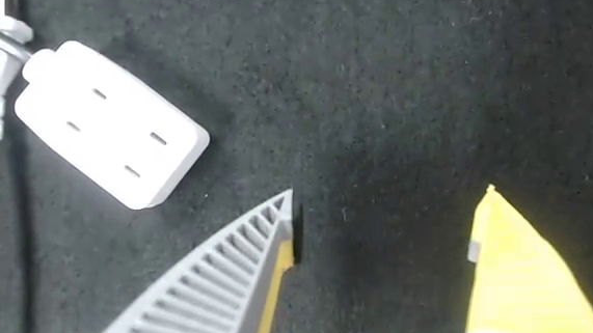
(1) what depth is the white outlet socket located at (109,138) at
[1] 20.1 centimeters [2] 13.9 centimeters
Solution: [2] 13.9 centimeters
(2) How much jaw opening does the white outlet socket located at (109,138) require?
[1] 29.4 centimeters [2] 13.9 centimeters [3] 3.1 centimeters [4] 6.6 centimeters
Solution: [3] 3.1 centimeters
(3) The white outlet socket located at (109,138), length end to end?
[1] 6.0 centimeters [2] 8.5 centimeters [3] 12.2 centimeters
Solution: [1] 6.0 centimeters
